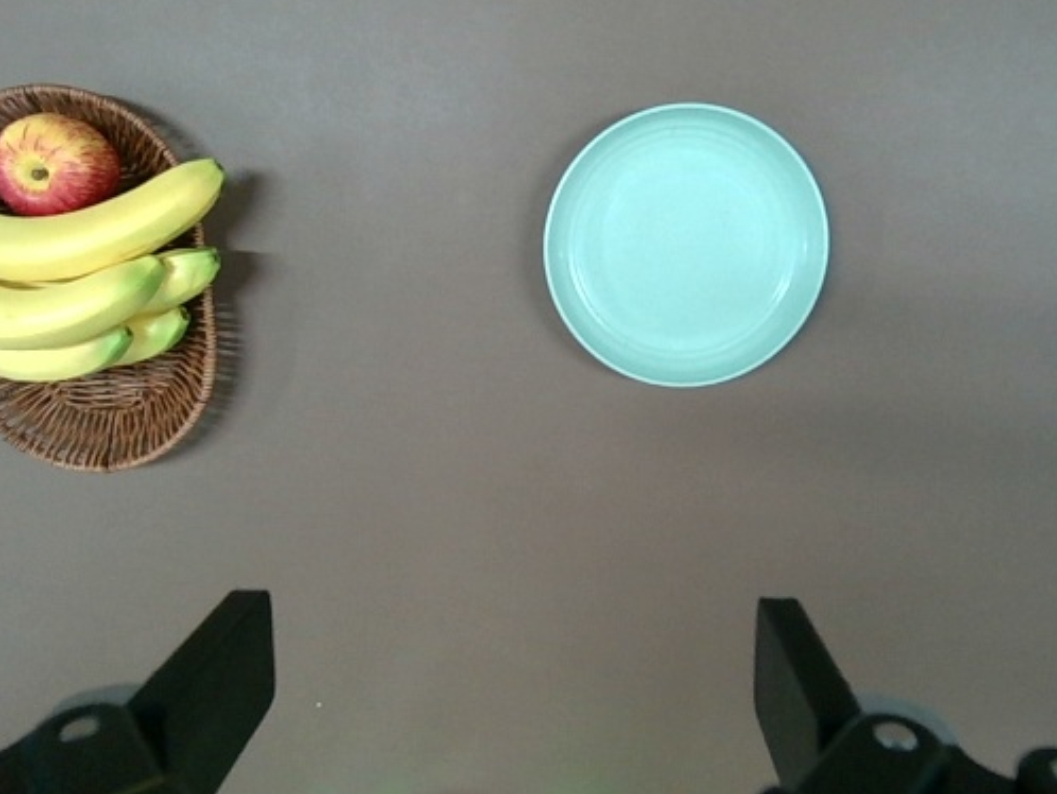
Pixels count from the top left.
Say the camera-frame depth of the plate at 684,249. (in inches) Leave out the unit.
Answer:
23.5
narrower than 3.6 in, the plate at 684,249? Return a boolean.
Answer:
false
